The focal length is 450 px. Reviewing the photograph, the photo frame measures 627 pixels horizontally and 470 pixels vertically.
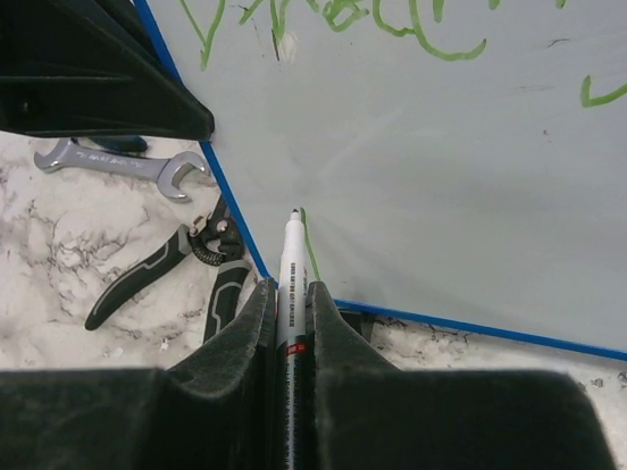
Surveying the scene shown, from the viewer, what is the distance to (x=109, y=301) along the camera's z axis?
329mm

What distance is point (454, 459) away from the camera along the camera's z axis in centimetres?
3.0

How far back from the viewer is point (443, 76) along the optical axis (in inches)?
5.46

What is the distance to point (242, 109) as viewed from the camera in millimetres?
181

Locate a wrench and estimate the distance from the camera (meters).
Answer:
(119, 164), 0.392 meters

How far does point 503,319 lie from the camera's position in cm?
20.7

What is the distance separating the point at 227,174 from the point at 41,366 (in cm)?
24.9

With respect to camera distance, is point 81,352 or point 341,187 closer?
point 341,187

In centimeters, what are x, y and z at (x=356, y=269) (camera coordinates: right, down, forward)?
(2.2, 1.7, 22.6)

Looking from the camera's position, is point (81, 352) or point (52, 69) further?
point (81, 352)

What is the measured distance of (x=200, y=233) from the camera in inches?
12.71

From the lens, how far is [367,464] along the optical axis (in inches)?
1.19

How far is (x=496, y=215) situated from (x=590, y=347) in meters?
0.08

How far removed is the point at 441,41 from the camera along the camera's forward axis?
0.13m

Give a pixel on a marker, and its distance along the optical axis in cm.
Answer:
(289, 257), 16.3 cm

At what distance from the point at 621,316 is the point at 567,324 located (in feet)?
0.07

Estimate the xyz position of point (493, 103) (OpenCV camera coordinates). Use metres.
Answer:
(0.056, -0.041, 0.138)

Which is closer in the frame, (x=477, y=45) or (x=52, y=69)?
(x=477, y=45)

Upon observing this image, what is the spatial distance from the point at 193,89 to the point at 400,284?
0.13 metres
